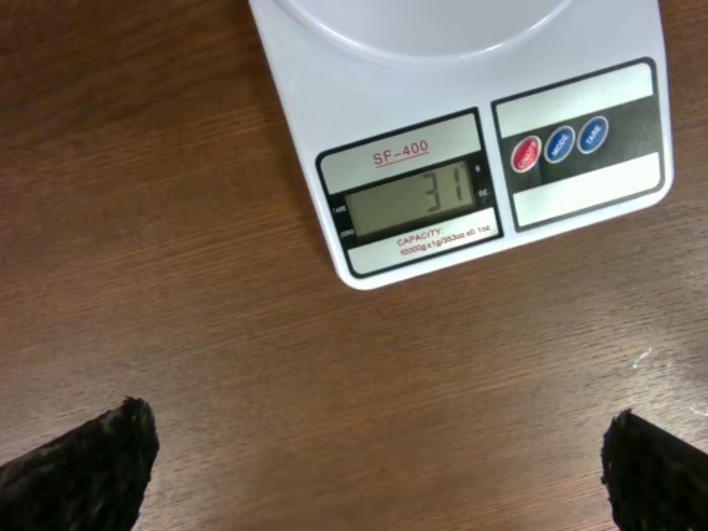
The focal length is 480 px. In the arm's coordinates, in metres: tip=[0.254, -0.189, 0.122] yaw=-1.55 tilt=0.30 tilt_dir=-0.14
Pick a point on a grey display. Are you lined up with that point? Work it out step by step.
Grey display: at (422, 196)
Going straight down, the gripper lands at: (372, 294)
Error right in the image ≈ 0.020 m
Error up in the image ≈ 0.046 m
Image right, in the arm's axes = (cos(yaw), sin(yaw)) = (cos(-1.55), sin(-1.55)) = (0.021, -1.000)
Image up, in the arm's axes = (-sin(yaw), cos(yaw)) = (1.000, 0.021)
Move = error right × image right + error up × image up = 0.020 × (0.021, -1.000) + 0.046 × (1.000, 0.021) = (0.046, -0.019) m
Goal = tip + move = (0.254, -0.189) + (0.046, -0.019) = (0.300, -0.208) m
Length of the move = √(0.046² + (-0.019)²) = 0.050 m
Lined up (within 0.02 m)? 0.050 ≥ 0.02, so no
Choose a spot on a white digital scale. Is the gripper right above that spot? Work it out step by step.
White digital scale: at (478, 108)
Going straight down, the gripper lands at: (372, 294)
Error right in the image ≈ 0.042 m
Error up in the image ≈ 0.081 m
Image right, in the arm's axes = (cos(yaw), sin(yaw)) = (cos(-1.55), sin(-1.55)) = (0.021, -1.000)
Image up, in the arm's axes = (-sin(yaw), cos(yaw)) = (1.000, 0.021)
Move = error right × image right + error up × image up = 0.042 × (0.021, -1.000) + 0.081 × (1.000, 0.021) = (0.082, -0.040) m
Goal = tip + move = (0.254, -0.189) + (0.082, -0.040) = (0.336, -0.229) m
Length of the move = √(0.082² + (-0.040)²) = 0.091 m
Lined up (within 0.02 m)? 0.091 ≥ 0.02, so no
